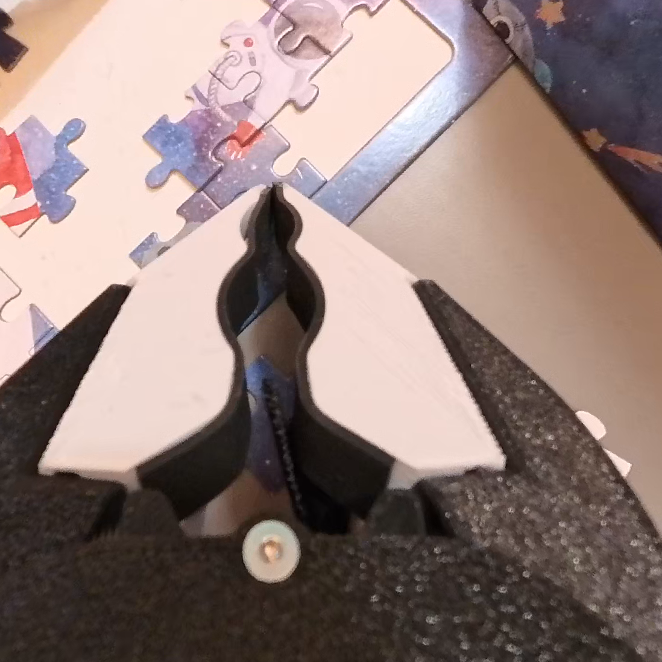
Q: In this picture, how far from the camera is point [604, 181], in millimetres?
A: Approximately 158 millimetres.
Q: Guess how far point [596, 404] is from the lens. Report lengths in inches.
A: Point [596, 404] sits about 6.4 inches away.
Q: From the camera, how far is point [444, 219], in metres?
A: Its depth is about 0.155 metres.
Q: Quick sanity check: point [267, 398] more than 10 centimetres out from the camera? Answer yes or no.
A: Yes.
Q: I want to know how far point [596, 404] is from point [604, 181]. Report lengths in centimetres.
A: approx 6.9 centimetres
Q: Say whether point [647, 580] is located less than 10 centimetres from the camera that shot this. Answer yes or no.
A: Yes.
